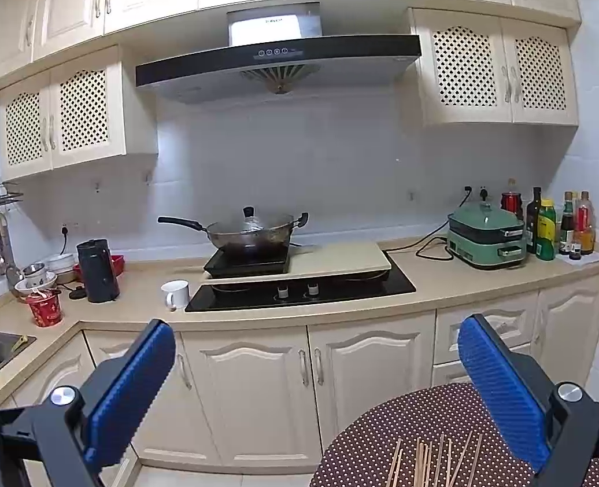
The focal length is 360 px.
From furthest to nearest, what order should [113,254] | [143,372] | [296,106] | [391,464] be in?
[113,254]
[296,106]
[391,464]
[143,372]

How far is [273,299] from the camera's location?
3.735ft

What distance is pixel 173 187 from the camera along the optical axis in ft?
4.908

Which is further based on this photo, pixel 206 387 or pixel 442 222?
pixel 442 222

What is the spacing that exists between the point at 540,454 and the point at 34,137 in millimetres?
1659

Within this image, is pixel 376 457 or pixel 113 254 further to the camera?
pixel 113 254

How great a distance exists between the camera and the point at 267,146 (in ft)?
4.759

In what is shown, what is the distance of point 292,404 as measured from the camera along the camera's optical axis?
1.110 meters

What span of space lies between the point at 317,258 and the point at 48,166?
1147mm

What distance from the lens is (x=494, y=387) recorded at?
89 mm

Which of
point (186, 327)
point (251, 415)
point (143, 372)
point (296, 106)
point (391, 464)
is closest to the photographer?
point (143, 372)

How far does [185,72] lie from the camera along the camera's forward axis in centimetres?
92.4

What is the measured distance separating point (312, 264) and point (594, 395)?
1.385 m

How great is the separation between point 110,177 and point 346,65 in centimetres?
116.2

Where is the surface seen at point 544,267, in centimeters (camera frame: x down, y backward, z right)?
(10.1, -106.6, 87.8)

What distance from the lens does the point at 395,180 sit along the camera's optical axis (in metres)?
1.469

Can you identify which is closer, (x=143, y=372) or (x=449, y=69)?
(x=143, y=372)

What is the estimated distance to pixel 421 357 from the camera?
1.060 meters

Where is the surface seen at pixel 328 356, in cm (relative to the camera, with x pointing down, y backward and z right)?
(34.7, -105.7, 8.7)

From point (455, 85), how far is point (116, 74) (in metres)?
1.230

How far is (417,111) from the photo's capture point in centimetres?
115.4

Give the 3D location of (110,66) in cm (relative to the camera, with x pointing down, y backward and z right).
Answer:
(-63.9, -107.6, -71.3)

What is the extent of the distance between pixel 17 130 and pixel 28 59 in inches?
13.02
